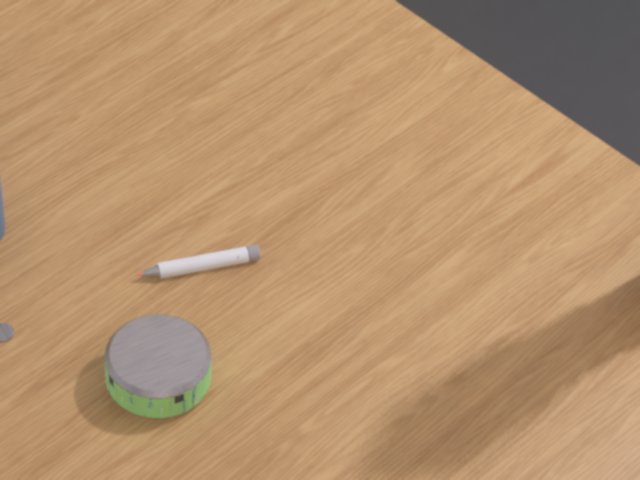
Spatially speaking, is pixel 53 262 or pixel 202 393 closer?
pixel 202 393

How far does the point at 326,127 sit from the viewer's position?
1665 mm

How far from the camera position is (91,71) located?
5.567 feet

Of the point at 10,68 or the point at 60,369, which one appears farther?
the point at 10,68

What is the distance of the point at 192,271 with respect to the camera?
1.53 metres

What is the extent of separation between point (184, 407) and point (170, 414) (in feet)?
0.04

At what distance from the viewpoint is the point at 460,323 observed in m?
1.52

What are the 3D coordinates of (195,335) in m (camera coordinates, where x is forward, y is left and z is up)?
(1.447, 0.100, -0.077)

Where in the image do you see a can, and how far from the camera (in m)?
(158, 366), 1.424 m

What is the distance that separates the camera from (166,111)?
166.7 cm

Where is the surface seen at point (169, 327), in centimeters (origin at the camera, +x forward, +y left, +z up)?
(145.1, 12.1, -7.0)

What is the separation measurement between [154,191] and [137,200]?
0.73 inches

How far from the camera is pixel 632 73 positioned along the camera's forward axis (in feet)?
9.41

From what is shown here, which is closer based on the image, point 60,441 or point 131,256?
point 60,441

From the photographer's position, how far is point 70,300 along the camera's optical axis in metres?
1.51

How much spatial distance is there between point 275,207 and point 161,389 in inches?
9.84

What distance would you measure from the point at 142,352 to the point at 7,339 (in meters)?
0.12

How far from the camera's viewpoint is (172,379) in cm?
141.7
